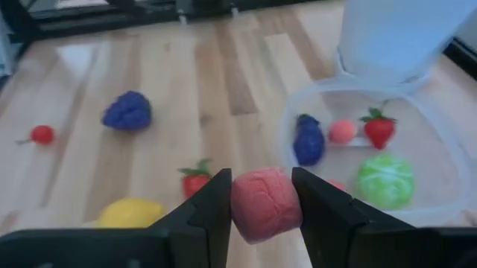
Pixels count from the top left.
Prompt: Suppose the picture is shown in a mirror. Does the small pink fruit at pixel 343,129 then appear on the right?
A) no
B) yes
Response: A)

Prompt: Rotate the picture 90 degrees clockwise: which edge, bottom or top, is the red strawberry at pixel 380,126 now closer to?
A) top
B) bottom
Response: B)

Prompt: Which side of the frame should the arm head for if it wants to touch the red strawberry at pixel 380,126: right or left?
A) right
B) left
Response: A)

